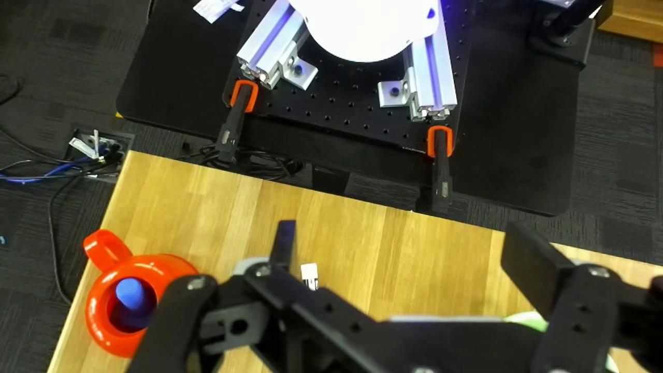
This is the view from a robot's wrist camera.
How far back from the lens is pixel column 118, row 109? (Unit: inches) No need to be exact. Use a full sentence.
The camera sees pixel column 118, row 109 at a depth of 19 inches.
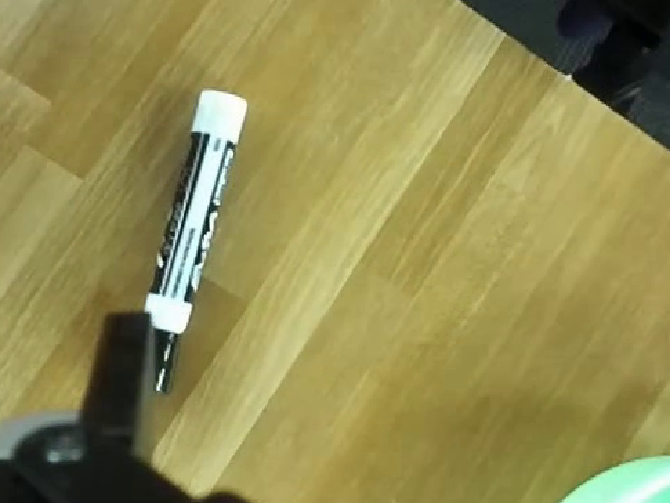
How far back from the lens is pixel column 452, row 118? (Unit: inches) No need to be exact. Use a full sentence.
The camera sees pixel column 452, row 118 at a depth of 17 inches.
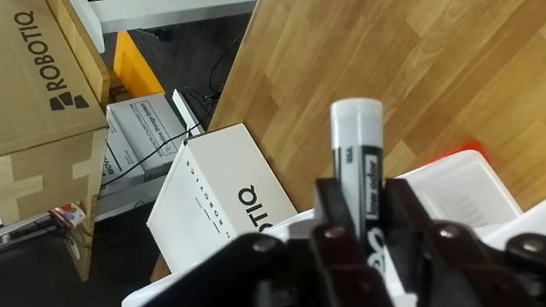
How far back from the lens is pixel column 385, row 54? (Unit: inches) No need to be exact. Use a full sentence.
The camera sees pixel column 385, row 54 at a depth of 22 inches.
